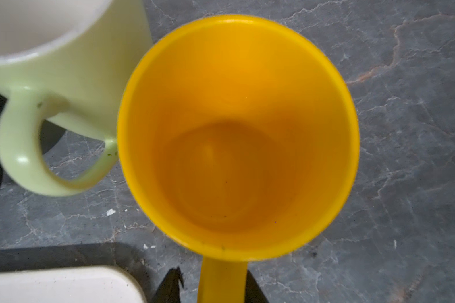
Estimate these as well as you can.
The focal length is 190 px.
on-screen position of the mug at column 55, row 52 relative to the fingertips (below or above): above
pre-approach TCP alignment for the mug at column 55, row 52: 4.9 centimetres to the left, 9.1 centimetres up
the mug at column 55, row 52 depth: 6.4 centimetres
